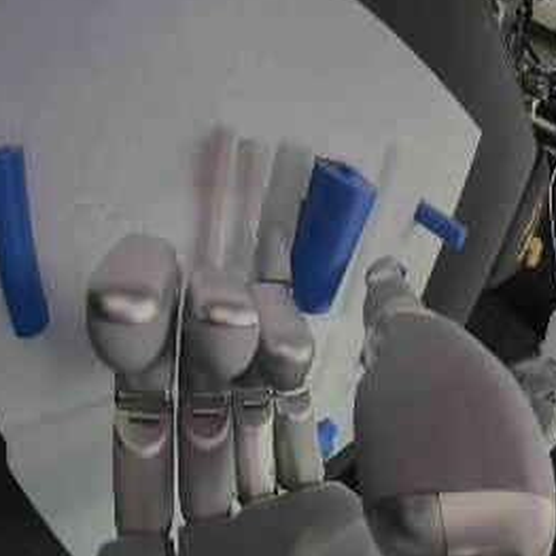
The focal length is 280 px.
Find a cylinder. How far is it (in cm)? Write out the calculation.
Location: (329, 230)
Edges: (296, 229), (355, 247)
Size in pixels = sqrt((355 - 296)^2 + (247 - 229)^2) = 62 px
Actual size: about 3.0 cm
Depth = focal length * actual size / size in pixels = 280 * 3.0 / 62 = 13.5 cm
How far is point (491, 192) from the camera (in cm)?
36.2
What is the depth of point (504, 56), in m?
0.21
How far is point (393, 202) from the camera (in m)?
0.20
